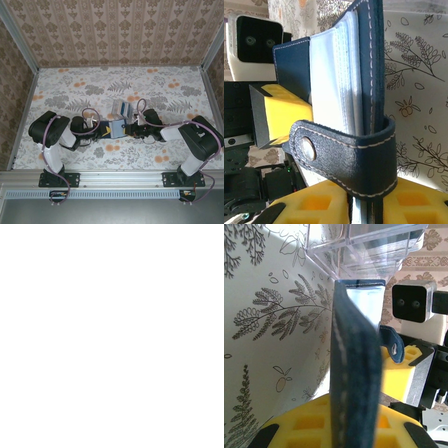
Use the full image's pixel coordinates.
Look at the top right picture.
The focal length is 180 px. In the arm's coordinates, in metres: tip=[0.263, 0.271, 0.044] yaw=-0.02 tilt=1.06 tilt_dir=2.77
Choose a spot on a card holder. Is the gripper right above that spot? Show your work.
Card holder: at (373, 56)
Spot straight below the gripper: (409, 166)
Error right in the image ≈ 0.020 m (measured parallel to the ground, though from here the point appears left of the landing spot)
Error up in the image ≈ 0.058 m
Image right, in the arm's axes = (cos(yaw), sin(yaw)) = (cos(-0.02), sin(-0.02)) = (1.000, -0.020)
Image up, in the arm's axes = (-sin(yaw), cos(yaw)) = (0.020, 1.000)
Move = error right × image right + error up × image up = 0.020 × (1.000, -0.020) + 0.058 × (0.020, 1.000) = (0.021, 0.058) m
New position = tip + move = (0.263, 0.271) + (0.021, 0.058) = (0.284, 0.329) m
Distance to move = √(0.021² + 0.058²) = 0.062 m
Lined up (within 0.02 m)? 0.062 ≥ 0.02, so no
